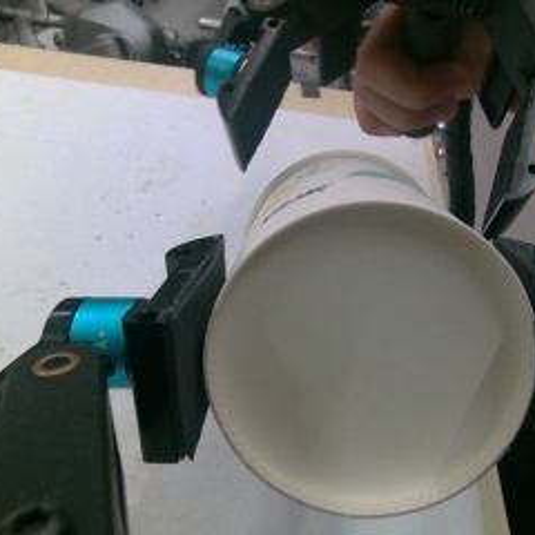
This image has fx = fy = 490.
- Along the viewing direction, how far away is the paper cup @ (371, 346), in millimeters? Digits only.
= 79
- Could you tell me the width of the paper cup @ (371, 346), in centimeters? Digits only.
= 5.4
